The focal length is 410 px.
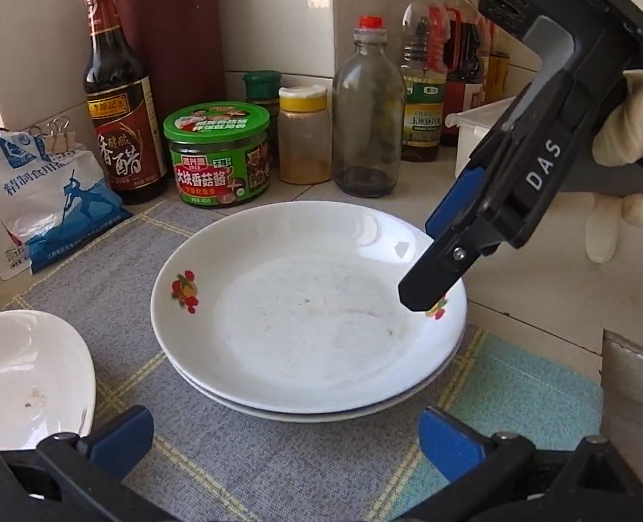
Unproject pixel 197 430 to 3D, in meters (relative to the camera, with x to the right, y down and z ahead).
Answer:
(-0.064, 0.087, 0.194)

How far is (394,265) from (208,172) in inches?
7.51

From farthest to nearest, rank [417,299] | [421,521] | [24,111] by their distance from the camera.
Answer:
1. [24,111]
2. [417,299]
3. [421,521]

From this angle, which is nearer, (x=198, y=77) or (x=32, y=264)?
(x=32, y=264)

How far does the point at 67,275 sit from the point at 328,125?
0.281 metres

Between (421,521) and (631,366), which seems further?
(631,366)

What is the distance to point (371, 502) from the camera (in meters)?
0.165

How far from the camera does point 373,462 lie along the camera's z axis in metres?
0.183

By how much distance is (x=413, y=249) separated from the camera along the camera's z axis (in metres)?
0.275

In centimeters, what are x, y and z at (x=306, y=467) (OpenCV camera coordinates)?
(-0.6, 9.8, 18.0)

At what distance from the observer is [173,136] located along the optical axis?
0.345 m

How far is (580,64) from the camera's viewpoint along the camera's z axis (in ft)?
0.417

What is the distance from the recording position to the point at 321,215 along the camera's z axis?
1.001 feet

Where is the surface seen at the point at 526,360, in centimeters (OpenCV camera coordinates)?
(12.9, 5.8, 23.0)

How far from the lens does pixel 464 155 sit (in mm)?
411

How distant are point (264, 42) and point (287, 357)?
1.183 feet

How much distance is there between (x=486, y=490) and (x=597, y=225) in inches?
6.98

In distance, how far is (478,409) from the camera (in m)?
0.206

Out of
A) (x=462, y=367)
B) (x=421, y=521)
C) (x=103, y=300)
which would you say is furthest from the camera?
(x=103, y=300)

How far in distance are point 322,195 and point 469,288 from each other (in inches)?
6.91

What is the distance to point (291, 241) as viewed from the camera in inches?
11.92

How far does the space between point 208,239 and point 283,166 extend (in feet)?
0.573

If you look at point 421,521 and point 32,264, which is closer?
point 421,521
